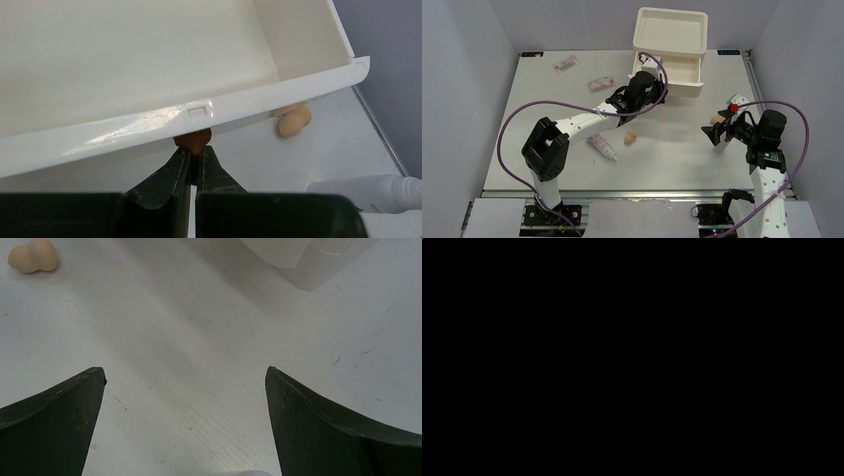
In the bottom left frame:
**Question:** In the real world, how long is the sponge near (34, 256), in inches?
**Answer:** Approx. 2.2 in.

**Question:** I'm curious how wide the sponge near (34, 256) is. Give it in inches.
**Answer:** Approx. 1.5 in.

**Question:** Tell me how far into the scene the sponge near (34, 256) sits, measured from the camera. Give it in inches.
**Answer:** Approx. 14.0 in.

